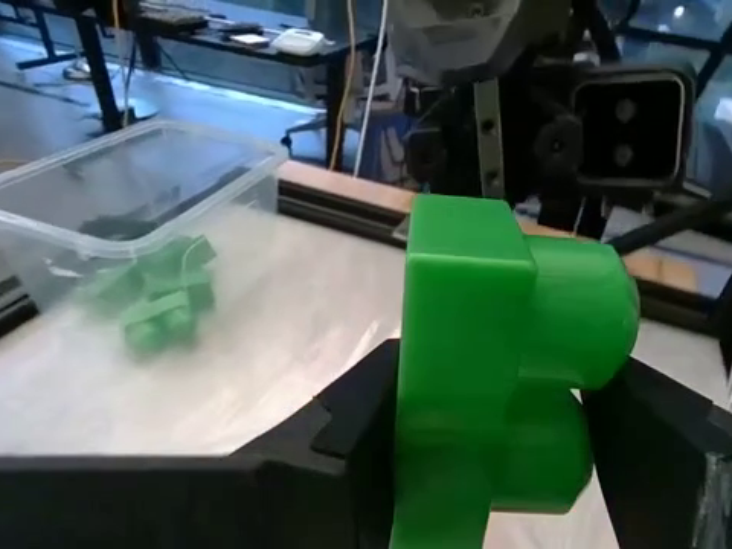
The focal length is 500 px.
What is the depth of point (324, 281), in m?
0.629
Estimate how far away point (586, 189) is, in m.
0.208
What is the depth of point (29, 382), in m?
0.452
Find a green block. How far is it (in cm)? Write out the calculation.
Position in the image: (499, 380)
Opposite edges: (398, 370), (605, 384)
Span in the image = √((605 − 398)² + (384 − 370)²) = 207 px
Real span ≈ 3.6 cm
Depth = focal length × real span / span in the image = 500 × 3.6 / 207 = 8.7 cm
